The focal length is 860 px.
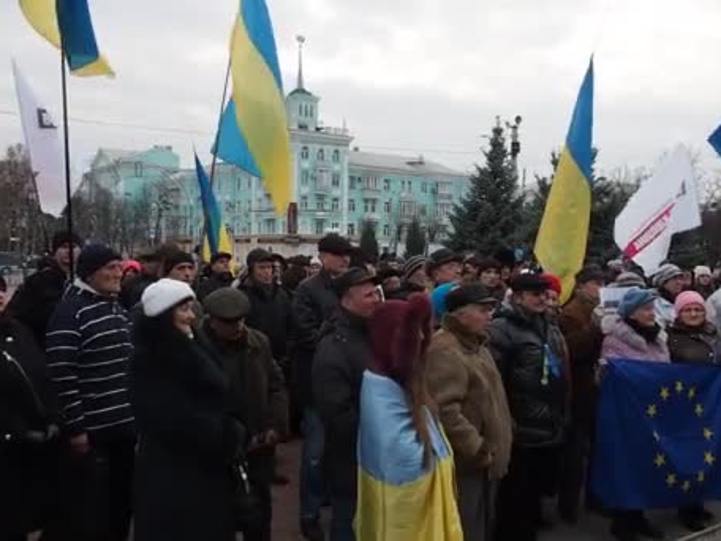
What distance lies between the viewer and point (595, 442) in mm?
6071

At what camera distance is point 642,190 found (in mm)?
7833

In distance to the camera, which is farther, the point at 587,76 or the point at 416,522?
the point at 587,76

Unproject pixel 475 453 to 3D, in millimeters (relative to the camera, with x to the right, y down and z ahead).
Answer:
(581, 926, 4346)

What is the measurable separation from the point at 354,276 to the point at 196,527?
1.60m

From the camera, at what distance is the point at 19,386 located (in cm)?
440

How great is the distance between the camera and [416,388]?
3.88 m

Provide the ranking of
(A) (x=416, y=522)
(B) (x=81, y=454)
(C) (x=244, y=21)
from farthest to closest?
(C) (x=244, y=21) > (B) (x=81, y=454) > (A) (x=416, y=522)

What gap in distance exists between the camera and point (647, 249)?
7556 millimetres

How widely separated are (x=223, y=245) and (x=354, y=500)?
17.6 ft

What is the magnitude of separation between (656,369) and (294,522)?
9.09 ft

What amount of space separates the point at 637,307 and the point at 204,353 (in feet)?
10.5

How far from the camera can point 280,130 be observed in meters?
7.11

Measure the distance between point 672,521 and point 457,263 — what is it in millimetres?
2569

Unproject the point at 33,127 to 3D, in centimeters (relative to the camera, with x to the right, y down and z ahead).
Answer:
(-257, -113, 682)

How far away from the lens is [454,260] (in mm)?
7132

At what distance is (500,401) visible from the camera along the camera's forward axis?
4683 mm

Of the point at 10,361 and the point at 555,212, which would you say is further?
the point at 555,212

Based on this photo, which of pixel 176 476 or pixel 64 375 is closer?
pixel 176 476

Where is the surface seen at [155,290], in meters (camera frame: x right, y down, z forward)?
(-0.91, 0.09, 3.82)

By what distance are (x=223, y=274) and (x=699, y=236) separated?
90.2ft

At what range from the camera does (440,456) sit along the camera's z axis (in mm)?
3916

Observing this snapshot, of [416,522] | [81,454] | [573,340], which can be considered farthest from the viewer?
[573,340]
